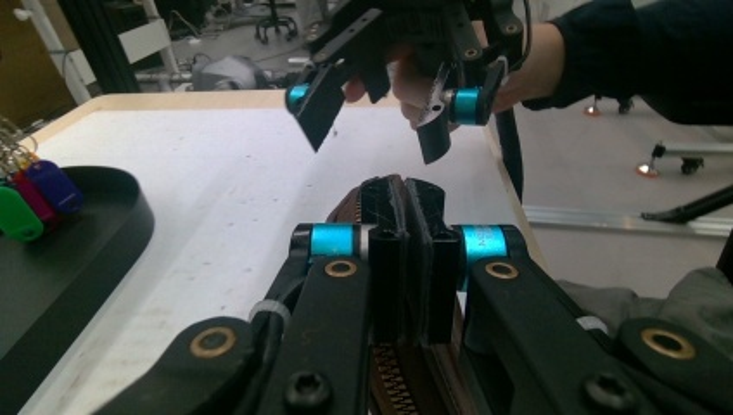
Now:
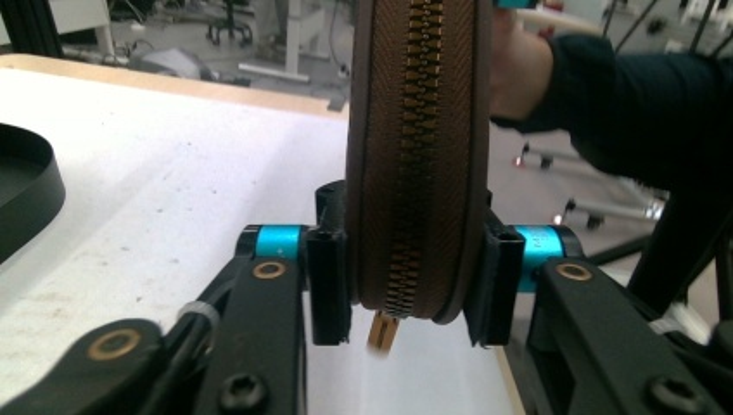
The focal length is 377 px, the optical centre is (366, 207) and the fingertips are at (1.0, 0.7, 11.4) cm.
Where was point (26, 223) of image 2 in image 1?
[129, 250]
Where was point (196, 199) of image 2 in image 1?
[260, 210]
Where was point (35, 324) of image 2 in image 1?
[147, 335]
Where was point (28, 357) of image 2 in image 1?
[147, 362]
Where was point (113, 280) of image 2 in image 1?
[201, 293]
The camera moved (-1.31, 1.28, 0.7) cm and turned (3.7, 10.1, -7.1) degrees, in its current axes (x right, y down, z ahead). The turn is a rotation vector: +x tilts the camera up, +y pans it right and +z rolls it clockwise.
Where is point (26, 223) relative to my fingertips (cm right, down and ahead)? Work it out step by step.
Match in image 1: (129, 250)
Lens distortion: small
With the camera's turn undone = (129, 250) rotated by (-3.7, -10.1, 7.1) degrees = (15, 244)
Shift in y = 244 - 223 = 21 px
Pixels from centre = 244 - 207 = 37 px
Depth = (focal length × move down - pixels from centre × move ahead) / shift = (377 × 1.28 - 37 × 0.7) / 21 = (482.56 - 25.9) / 21 = 456.66 / 21 = 21.7 cm
Right of the camera ≈ -19.8 cm
Down from the camera ≈ 1.0 cm
From the fingertips = (right, down, depth) - fingertips = (-19.8, 1.0, 21.7) - (1.0, 0.7, 11.4) = (-20.8, 0.3, 10.3) cm
Between the fingers? no
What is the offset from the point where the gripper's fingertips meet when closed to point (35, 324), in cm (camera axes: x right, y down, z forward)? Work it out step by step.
Match in image 1: (147, 335)
Lens distortion: small
With the camera's turn undone = (147, 335) rotated by (-3.7, -10.1, 7.1) degrees = (21, 345)
Shift in y = 345 - 324 = 21 px
Pixels from centre = 345 - 207 = 138 px
Depth = (focal length × move down - pixels from centre × move ahead) / shift = (377 × 1.28 - 138 × 0.7) / 21 = (482.56 - 96.6) / 21 = 385.96 / 21 = 18.4 cm
Right of the camera ≈ -16.4 cm
Down from the camera ≈ 5.8 cm
From the fingertips = (right, down, depth) - fingertips = (-16.4, 5.8, 18.4) - (1.0, 0.7, 11.4) = (-17.4, 5.1, 7.0) cm
Between the fingers? no
